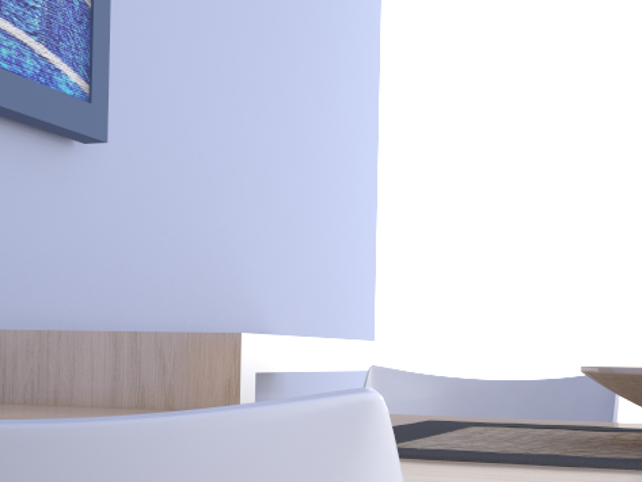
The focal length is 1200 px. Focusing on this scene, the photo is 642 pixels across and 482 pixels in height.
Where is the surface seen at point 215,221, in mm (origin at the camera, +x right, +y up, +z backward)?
(-251, 44, -2860)

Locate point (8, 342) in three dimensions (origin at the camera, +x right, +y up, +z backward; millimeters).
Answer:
(-518, -169, -1986)

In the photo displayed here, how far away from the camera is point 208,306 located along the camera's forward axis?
2813mm

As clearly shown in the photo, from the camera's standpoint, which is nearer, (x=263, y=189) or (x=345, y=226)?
(x=263, y=189)

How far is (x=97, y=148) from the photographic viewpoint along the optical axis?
2352mm

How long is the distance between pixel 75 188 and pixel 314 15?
4.71ft

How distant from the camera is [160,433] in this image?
590 mm

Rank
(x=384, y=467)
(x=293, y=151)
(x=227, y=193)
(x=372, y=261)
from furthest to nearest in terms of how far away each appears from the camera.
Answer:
(x=372, y=261) > (x=293, y=151) > (x=227, y=193) > (x=384, y=467)

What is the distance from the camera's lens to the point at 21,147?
2.11 m

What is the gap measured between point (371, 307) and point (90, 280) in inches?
71.3

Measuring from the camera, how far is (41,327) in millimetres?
2152

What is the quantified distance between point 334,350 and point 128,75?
72cm

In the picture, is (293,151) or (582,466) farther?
(293,151)

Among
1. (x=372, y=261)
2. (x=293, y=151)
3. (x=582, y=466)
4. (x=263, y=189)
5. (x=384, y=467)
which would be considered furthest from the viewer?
(x=372, y=261)

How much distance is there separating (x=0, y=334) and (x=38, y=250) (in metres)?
0.21

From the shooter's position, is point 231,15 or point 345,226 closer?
point 231,15

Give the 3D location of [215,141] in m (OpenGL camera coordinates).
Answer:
(-0.25, 0.23, -2.87)

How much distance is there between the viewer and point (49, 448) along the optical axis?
60 centimetres

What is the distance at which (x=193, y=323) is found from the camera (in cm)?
274

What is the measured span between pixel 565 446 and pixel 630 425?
1.63 feet

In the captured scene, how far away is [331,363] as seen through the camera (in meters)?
2.24

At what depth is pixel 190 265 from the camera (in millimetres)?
2729

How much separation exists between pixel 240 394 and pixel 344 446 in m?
1.26
